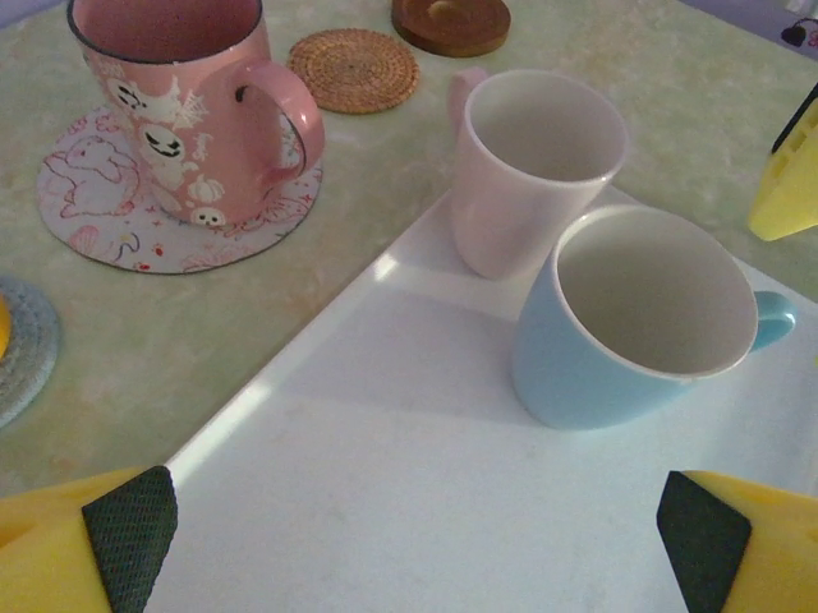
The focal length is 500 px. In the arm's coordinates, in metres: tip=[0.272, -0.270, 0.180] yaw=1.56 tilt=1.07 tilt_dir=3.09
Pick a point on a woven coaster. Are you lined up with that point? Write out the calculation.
Woven coaster: pixel (355, 70)
Where the gripper would land if lowered straight down: (385, 552)
Offset right in the image: about -0.041 m
Offset up in the image: about 0.352 m
Image right, in the arm's axes = (cos(yaw), sin(yaw)) = (cos(1.56), sin(1.56)) = (0.011, 1.000)
Image up, in the arm's axes = (-sin(yaw), cos(yaw)) = (-1.000, 0.011)
Move = offset right * image right + offset up * image up = -0.041 * (0.011, 1.000) + 0.352 * (-1.000, 0.011) = (-0.352, -0.037) m
Target = tip + move = (0.272, -0.270) + (-0.352, -0.037) = (-0.080, -0.307) m
Distance to move = sqrt((-0.352)^2 + (-0.037)^2) = 0.354 m
Lined up (within 0.02 m)? 0.354 >= 0.02, so no
